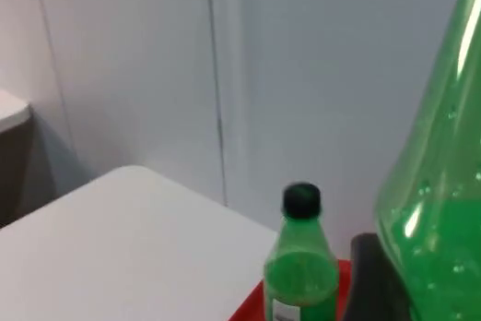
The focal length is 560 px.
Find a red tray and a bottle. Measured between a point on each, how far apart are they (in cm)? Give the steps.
Red tray: at (251, 312), depth ≈ 62.2 cm
Bottle: at (301, 266), depth ≈ 44.4 cm
Gap across the image ≈ 11.0 cm
Depth gap = 62.2 − 44.4 = 17.8 cm
Straight-line distance = √(gap across the image² + depth gap²) = √(11.0² + 17.8²) = 20.9 cm
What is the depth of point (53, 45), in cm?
93.7
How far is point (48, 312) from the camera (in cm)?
64.0
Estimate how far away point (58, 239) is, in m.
0.752
